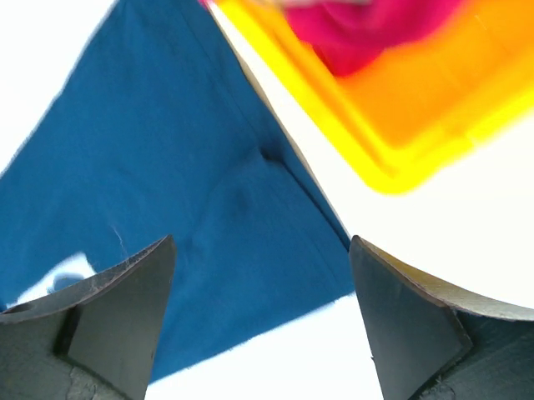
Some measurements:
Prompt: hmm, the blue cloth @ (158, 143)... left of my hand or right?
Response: left

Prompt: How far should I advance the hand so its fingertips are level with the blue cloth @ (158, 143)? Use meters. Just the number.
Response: 0.144

